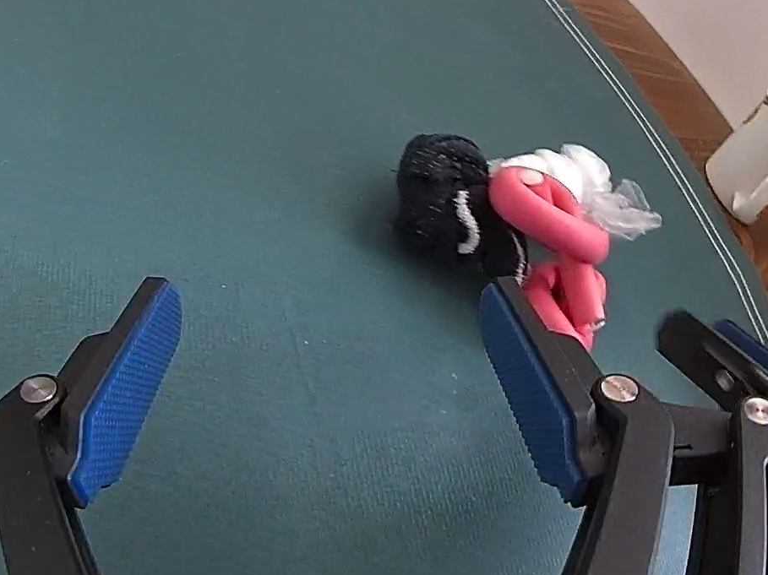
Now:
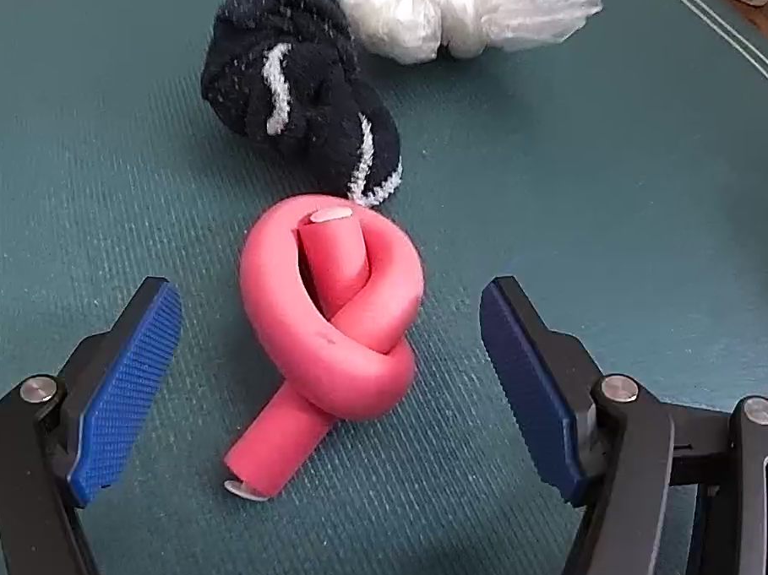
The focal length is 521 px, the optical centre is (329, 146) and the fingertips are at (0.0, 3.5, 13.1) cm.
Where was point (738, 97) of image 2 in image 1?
[713, 297]
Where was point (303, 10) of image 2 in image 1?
[474, 168]
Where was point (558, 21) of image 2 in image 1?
[630, 228]
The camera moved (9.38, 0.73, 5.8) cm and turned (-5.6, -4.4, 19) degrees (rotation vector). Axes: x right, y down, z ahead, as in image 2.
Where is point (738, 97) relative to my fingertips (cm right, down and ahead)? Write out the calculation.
In image 1: (713, 297)
Lens distortion: too large to triangulate
Depth by eye ≈ 20.4 cm
Right of the camera ≈ 20.8 cm
Down from the camera ≈ -2.5 cm
From the fingertips = (right, down, depth) - fingertips = (20.8, -2.5, 20.4) - (0.0, 3.5, 13.1) = (20.8, -6.0, 7.3) cm
Between the fingers? no
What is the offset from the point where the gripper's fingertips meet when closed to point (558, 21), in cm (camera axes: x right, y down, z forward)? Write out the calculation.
In image 1: (630, 228)
Lens distortion: too large to triangulate
Depth by eye ≈ 16.4 cm
Right of the camera ≈ 7.9 cm
Down from the camera ≈ -4.3 cm
From the fingertips = (right, down, depth) - fingertips = (7.9, -4.3, 16.4) - (0.0, 3.5, 13.1) = (7.9, -7.8, 3.3) cm
Between the fingers? no
